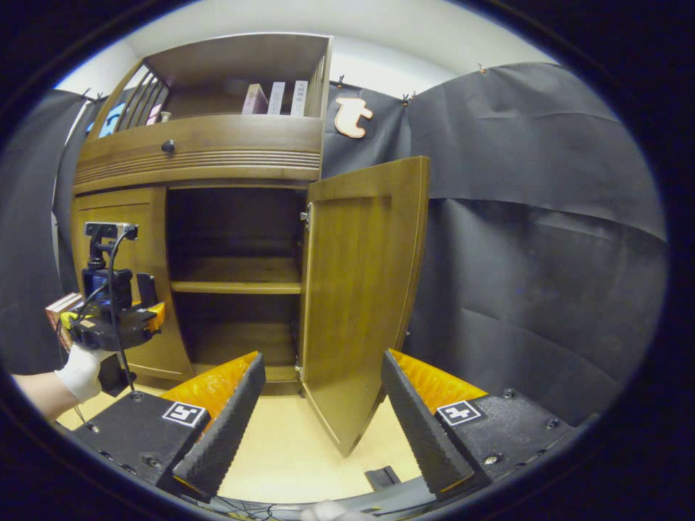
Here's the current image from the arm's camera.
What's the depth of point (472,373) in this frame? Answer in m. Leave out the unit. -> 0.674
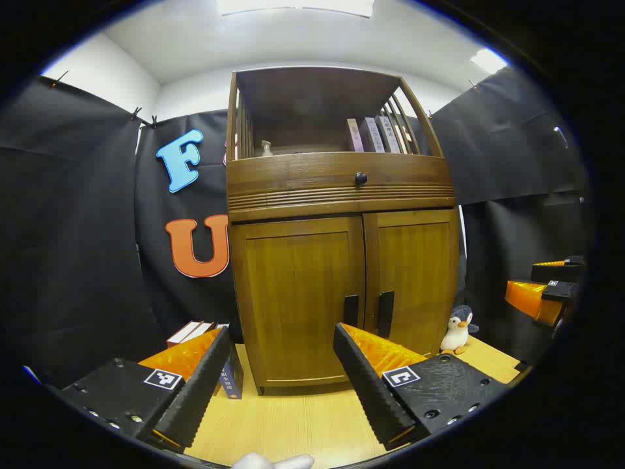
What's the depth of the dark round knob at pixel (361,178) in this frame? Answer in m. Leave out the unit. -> 0.407
